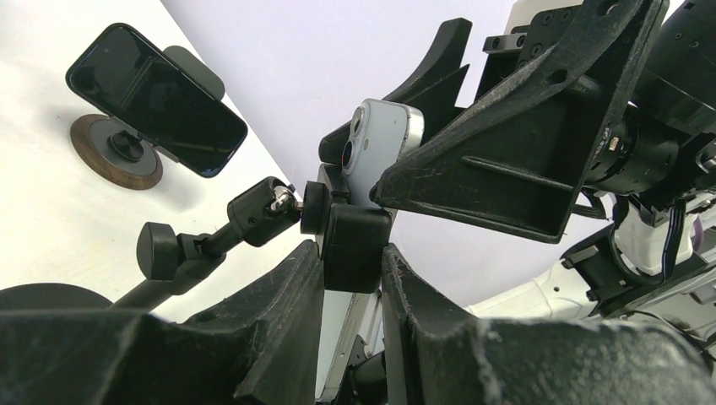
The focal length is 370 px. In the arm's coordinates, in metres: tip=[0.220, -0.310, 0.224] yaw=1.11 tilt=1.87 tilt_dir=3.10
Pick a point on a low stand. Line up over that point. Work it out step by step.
Low stand: at (120, 156)
Going straight down, the gripper lands at: (351, 247)
Error right in the image ≈ -0.133 m
Error up in the image ≈ 0.224 m
Image right, in the arm's axes = (cos(yaw), sin(yaw)) = (cos(1.11), sin(1.11)) = (0.445, 0.896)
Image up, in the arm's axes = (-sin(yaw), cos(yaw)) = (-0.896, 0.445)
Move = error right * image right + error up * image up = -0.133 * (0.445, 0.896) + 0.224 * (-0.896, 0.445) = (-0.260, -0.019) m
Target = tip + move = (0.220, -0.310) + (-0.260, -0.019) = (-0.040, -0.329) m
Length of the move = sqrt((-0.260)^2 + (-0.019)^2) = 0.261 m
Lined up already (within 0.02 m)? 0.261 >= 0.02, so no
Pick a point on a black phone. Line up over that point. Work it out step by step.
Black phone: at (122, 75)
Going straight down, the gripper lands at: (351, 247)
Error right in the image ≈ -0.173 m
Error up in the image ≈ 0.202 m
Image right, in the arm's axes = (cos(yaw), sin(yaw)) = (cos(1.11), sin(1.11)) = (0.445, 0.896)
Image up, in the arm's axes = (-sin(yaw), cos(yaw)) = (-0.896, 0.445)
Move = error right * image right + error up * image up = -0.173 * (0.445, 0.896) + 0.202 * (-0.896, 0.445) = (-0.258, -0.065) m
Target = tip + move = (0.220, -0.310) + (-0.258, -0.065) = (-0.038, -0.375) m
Length of the move = sqrt((-0.258)^2 + (-0.065)^2) = 0.266 m
Lined up already (within 0.02 m)? 0.266 >= 0.02, so no
